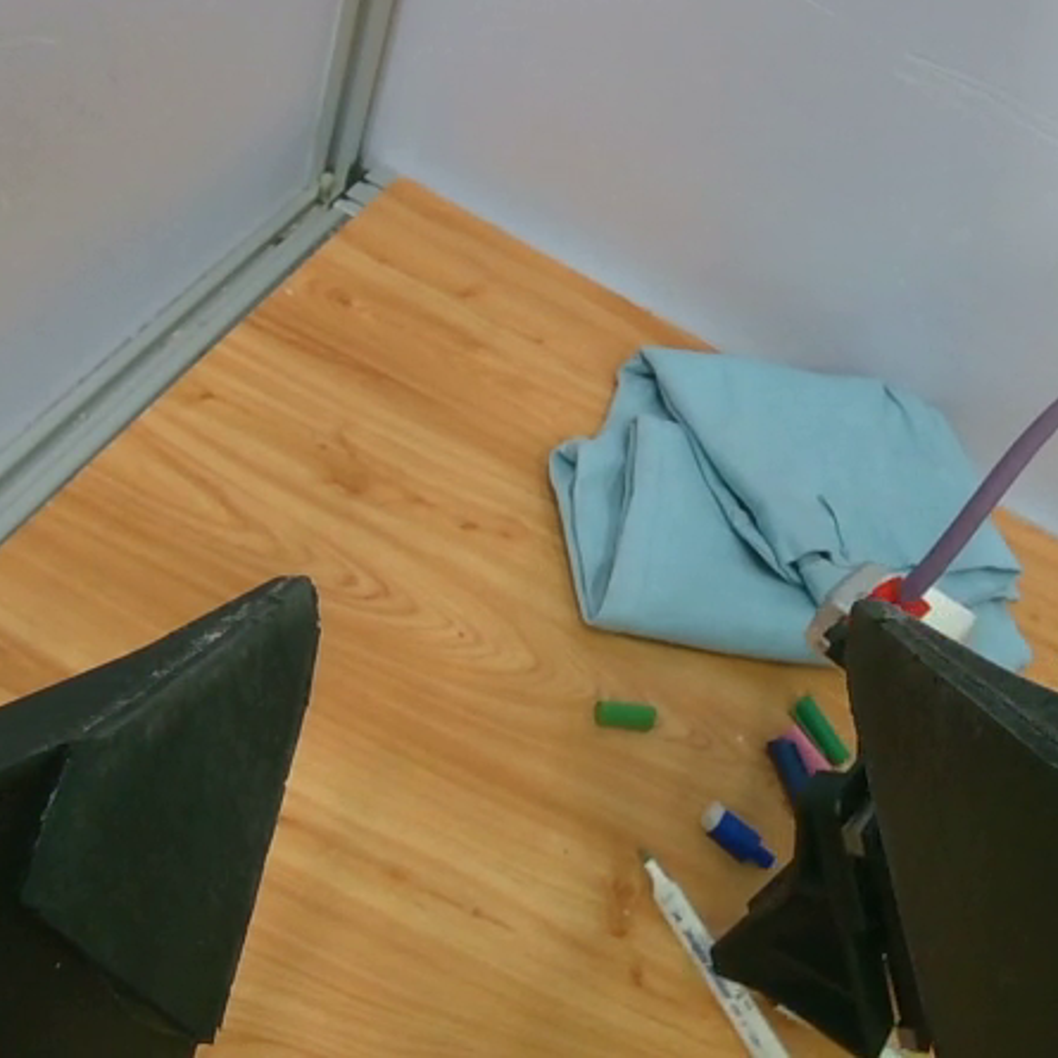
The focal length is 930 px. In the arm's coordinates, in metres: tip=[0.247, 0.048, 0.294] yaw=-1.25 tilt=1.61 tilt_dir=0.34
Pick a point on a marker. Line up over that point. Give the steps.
Marker: pixel (681, 916)
Where the gripper would land: (307, 1017)
Gap right in the image ~ 0.156 m
Gap up in the image ~ 0.058 m
Image right, in the arm's axes = (cos(yaw), sin(yaw)) = (cos(-1.25), sin(-1.25)) = (0.315, -0.949)
Image up, in the arm's axes = (-sin(yaw), cos(yaw)) = (0.949, 0.315)
Move = gap right * image right + gap up * image up = 0.156 * (0.315, -0.949) + 0.058 * (0.949, 0.315) = (0.104, -0.130) m
Target = tip + move = (0.247, 0.048) + (0.104, -0.130) = (0.351, -0.082) m
Distance to move = sqrt(0.104**2 + (-0.130)**2) = 0.166 m
Already lined up (within 0.02 m)? 0.166 >= 0.02, so no
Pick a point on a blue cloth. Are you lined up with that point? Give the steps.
Blue cloth: pixel (735, 488)
Where the gripper would land: (307, 1017)
Gap right in the image ~ 0.186 m
Gap up in the image ~ 0.302 m
Image right, in the arm's axes = (cos(yaw), sin(yaw)) = (cos(-1.25), sin(-1.25)) = (0.315, -0.949)
Image up, in the arm's axes = (-sin(yaw), cos(yaw)) = (0.949, 0.315)
Move = gap right * image right + gap up * image up = 0.186 * (0.315, -0.949) + 0.302 * (0.949, 0.315) = (0.345, -0.081) m
Target = tip + move = (0.247, 0.048) + (0.345, -0.081) = (0.592, -0.033) m
Distance to move = sqrt(0.345**2 + (-0.081)**2) = 0.354 m
Lined up (within 0.02 m)? 0.354 >= 0.02, so no
